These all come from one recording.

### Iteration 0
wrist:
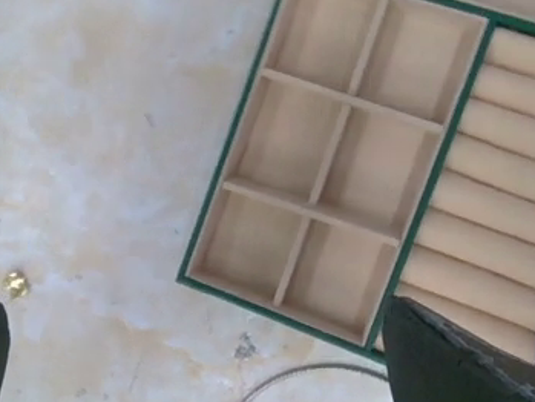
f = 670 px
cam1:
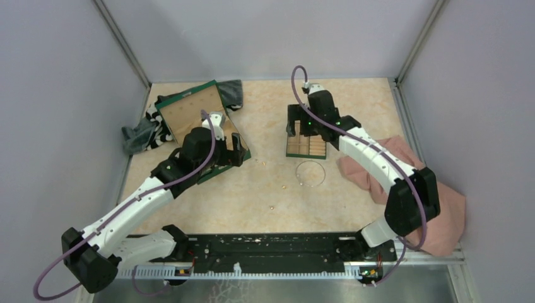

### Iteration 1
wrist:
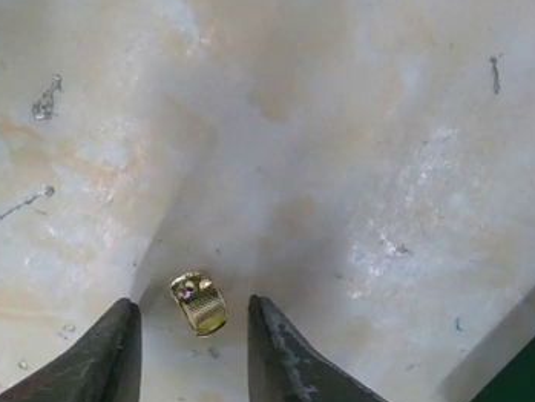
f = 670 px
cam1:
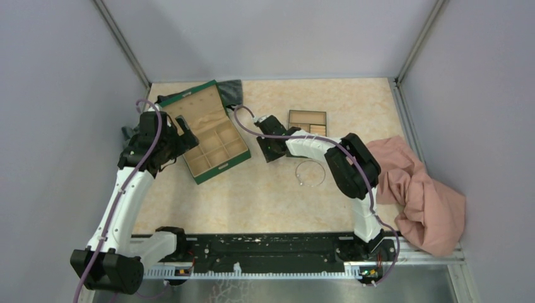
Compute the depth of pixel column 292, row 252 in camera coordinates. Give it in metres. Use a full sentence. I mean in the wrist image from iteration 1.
Relative to the camera, pixel column 292, row 252 sits at a depth of 0.147 m.
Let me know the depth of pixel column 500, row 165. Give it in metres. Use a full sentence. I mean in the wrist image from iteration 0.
Pixel column 500, row 165 appears at a camera distance of 0.277 m.
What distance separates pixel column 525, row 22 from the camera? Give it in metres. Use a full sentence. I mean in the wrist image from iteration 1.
Relative to the camera, pixel column 525, row 22 sits at a depth of 0.133 m.
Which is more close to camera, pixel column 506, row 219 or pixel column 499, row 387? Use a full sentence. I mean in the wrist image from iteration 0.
Pixel column 506, row 219 and pixel column 499, row 387 differ in depth, and the closer of them is pixel column 499, row 387.
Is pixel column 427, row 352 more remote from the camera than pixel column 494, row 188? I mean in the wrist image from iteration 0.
no
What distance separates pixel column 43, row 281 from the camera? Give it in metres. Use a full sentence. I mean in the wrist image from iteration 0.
The z-distance from the camera to pixel column 43, row 281 is 0.326 m.
